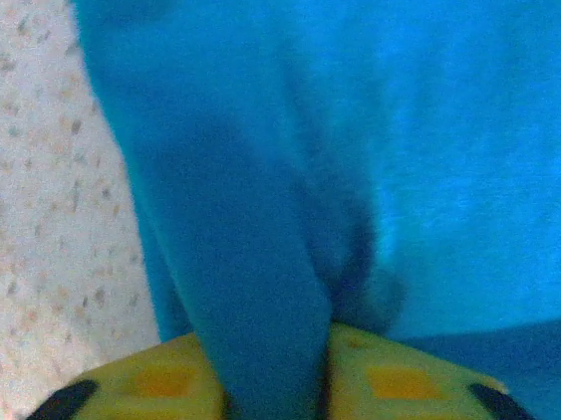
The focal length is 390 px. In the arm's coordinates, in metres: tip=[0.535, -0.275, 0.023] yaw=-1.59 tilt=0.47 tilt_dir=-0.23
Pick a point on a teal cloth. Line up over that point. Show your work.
Teal cloth: pixel (356, 140)
Going straight down, the gripper lands at: (280, 342)
Gap right in the image ≈ 0.017 m
Gap up in the image ≈ 0.048 m
Image right, in the arm's axes = (cos(yaw), sin(yaw)) = (cos(-1.59), sin(-1.59)) = (-0.019, -1.000)
Image up, in the arm's axes = (-sin(yaw), cos(yaw)) = (1.000, -0.019)
Move = gap right * image right + gap up * image up = 0.017 * (-0.019, -1.000) + 0.048 * (1.000, -0.019) = (0.048, -0.018) m
Target = tip + move = (0.535, -0.275) + (0.048, -0.018) = (0.583, -0.293) m
Length of the move = sqrt(0.048^2 + (-0.018)^2) = 0.051 m
Lined up before the move (within 0.02 m)? 0.051 >= 0.02, so no
